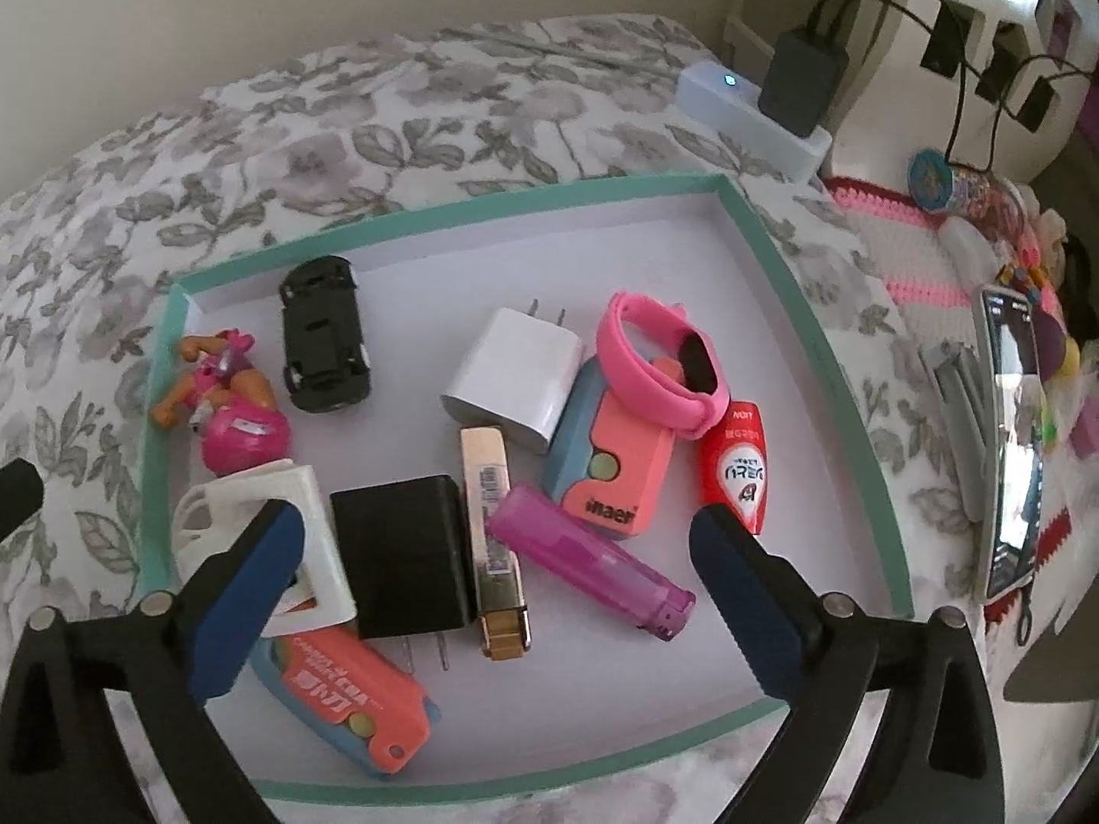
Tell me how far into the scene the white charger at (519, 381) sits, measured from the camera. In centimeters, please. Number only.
16.9

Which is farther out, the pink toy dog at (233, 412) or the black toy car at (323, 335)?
black toy car

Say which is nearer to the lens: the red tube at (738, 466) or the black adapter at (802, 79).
red tube

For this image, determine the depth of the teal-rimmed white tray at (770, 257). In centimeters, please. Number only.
19.5

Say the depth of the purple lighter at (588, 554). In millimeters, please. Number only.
143

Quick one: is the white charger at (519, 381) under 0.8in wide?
no

